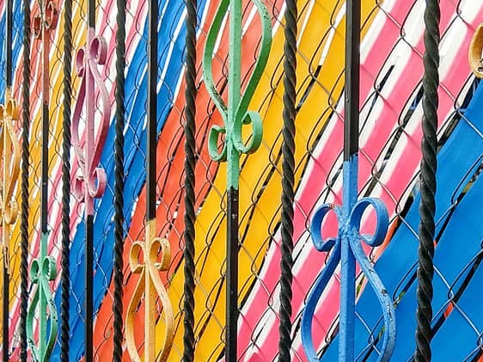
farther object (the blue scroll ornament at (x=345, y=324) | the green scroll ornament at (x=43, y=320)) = green scroll ornament
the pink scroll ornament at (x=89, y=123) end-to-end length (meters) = 0.39
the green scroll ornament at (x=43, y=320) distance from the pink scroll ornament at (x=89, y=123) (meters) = 0.50
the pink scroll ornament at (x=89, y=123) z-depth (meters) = 2.82
